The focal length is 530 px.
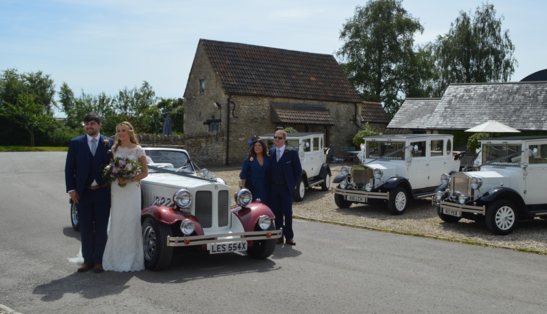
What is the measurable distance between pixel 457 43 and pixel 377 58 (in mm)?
7455

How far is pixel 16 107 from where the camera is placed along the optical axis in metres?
45.1

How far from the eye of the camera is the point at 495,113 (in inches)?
1096

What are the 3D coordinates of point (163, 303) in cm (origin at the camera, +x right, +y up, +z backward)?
(-115, -153, -556)

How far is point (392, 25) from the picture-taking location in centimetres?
5012

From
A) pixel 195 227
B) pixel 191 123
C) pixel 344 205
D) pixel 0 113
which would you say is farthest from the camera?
pixel 0 113

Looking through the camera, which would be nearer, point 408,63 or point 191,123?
point 191,123

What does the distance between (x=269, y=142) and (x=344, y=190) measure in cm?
594

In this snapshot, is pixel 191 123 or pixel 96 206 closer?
pixel 96 206

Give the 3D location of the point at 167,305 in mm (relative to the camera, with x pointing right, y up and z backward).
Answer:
(-1088, -1531, -5470)

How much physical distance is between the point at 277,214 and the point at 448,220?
475cm

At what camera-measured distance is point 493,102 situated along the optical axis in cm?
2861

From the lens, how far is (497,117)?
27467 millimetres

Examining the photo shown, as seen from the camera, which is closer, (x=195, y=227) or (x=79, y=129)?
(x=195, y=227)

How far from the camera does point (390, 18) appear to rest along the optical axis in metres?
50.4

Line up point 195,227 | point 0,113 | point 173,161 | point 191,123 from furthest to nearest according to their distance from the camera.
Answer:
1. point 0,113
2. point 191,123
3. point 173,161
4. point 195,227

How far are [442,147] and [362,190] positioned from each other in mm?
2953

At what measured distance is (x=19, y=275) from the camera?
6.56 m

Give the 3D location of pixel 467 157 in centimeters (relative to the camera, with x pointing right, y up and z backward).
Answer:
(801, -1, -2168)

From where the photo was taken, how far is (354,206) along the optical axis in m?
14.6

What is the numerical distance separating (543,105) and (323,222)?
19.8 metres

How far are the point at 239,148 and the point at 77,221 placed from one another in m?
19.3

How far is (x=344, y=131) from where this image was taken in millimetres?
32776
